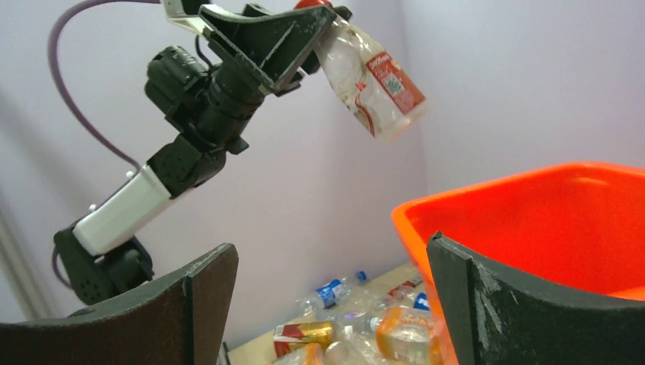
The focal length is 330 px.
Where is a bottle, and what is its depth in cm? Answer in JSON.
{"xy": [332, 293], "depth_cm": 91.4}
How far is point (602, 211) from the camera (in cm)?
41.7
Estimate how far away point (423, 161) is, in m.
1.084
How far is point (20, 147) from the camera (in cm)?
63.5
